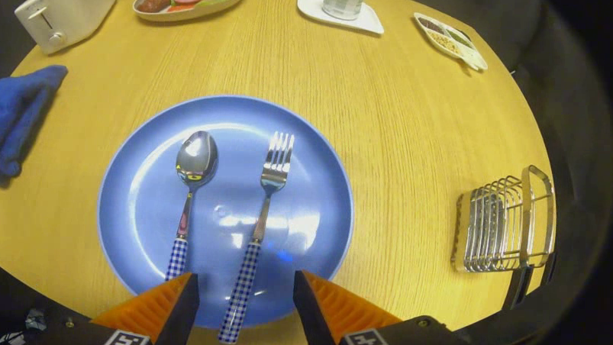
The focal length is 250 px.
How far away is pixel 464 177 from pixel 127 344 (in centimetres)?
33.8

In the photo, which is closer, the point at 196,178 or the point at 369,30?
the point at 196,178

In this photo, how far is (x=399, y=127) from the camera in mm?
267

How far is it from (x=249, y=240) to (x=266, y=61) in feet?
0.751

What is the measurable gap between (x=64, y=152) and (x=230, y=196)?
0.210 m

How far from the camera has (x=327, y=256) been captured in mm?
181

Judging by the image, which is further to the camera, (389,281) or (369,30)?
(369,30)

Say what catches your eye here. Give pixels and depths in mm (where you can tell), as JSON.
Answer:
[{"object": "round blue plate", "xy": [153, 199], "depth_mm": 179}, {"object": "folded blue cloth", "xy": [7, 124]}, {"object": "white toaster", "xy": [63, 9]}, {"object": "small snack tray", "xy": [449, 39]}, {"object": "white coaster", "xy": [368, 22], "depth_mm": 339}, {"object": "wire cutlery holder", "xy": [503, 219]}]

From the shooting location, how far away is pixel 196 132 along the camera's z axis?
0.197 meters

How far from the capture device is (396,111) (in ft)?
0.903

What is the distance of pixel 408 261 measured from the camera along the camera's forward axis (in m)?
0.215

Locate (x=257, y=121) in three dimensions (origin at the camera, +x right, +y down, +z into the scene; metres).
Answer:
(-0.043, -0.053, 0.220)

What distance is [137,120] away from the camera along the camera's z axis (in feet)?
0.689

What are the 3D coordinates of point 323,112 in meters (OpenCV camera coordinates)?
(0.019, -0.071, 0.253)

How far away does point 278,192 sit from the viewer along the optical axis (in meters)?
0.205

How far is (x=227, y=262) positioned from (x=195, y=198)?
66mm

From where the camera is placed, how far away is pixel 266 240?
0.189 meters
